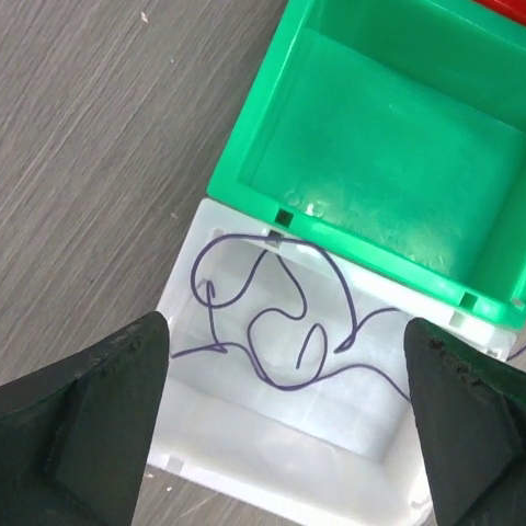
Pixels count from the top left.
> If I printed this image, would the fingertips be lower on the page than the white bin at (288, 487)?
no
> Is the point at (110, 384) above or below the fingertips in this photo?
below
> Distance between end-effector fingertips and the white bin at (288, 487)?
about 118 millimeters
